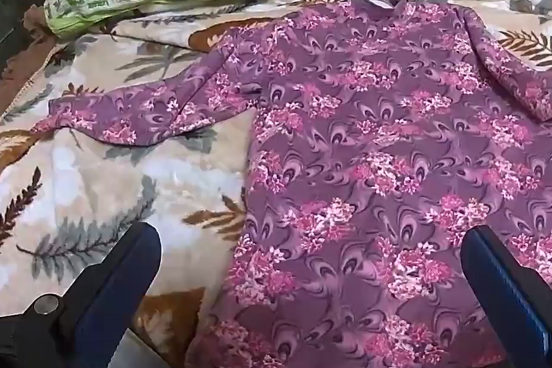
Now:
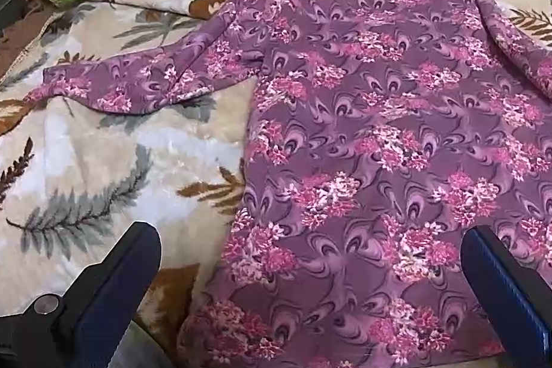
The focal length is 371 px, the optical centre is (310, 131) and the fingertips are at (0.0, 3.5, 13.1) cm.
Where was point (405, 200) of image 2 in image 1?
[398, 223]
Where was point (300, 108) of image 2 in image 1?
[297, 138]
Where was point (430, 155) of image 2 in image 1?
[422, 179]
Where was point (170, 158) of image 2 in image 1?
[175, 188]
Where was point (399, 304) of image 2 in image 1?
[394, 320]
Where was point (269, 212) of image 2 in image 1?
[270, 238]
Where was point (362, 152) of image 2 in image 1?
[357, 179]
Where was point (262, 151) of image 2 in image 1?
[262, 180]
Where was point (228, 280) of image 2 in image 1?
[232, 301]
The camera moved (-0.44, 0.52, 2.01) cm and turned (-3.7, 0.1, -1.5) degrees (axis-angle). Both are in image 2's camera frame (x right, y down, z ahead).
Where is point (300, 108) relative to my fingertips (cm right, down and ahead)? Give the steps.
In image 1: (297, 138)
Lens distortion: small
With the camera's turn undone = (297, 138) rotated by (3.7, -0.1, 1.5) degrees = (296, 114)
Shift in y = 114 - 108 = 6 px, too small to triangulate
Estimated depth ≈ 36.6 cm
Right of the camera = (x - centre x) × depth / focal length = (300 - 310) × 36.6 / 371 = -1.0 cm
Down from the camera = (y - centre y) × depth / focal length = (108 - 131) × 36.6 / 371 = -2.3 cm
From the fingertips = (right, down, depth) - fingertips = (-1.0, -2.3, 36.6) - (0.0, 3.5, 13.1) = (-1.0, -5.8, 23.5) cm
Between the fingers? no
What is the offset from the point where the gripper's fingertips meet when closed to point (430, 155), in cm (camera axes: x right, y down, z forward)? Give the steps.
In image 1: (422, 179)
Lens distortion: too large to triangulate
Estimated depth ≈ 34.7 cm
Right of the camera ≈ 11.7 cm
Down from the camera ≈ 2.3 cm
From the fingertips = (right, down, depth) - fingertips = (11.7, 2.3, 34.7) - (0.0, 3.5, 13.1) = (11.7, -1.2, 21.6) cm
Between the fingers? no
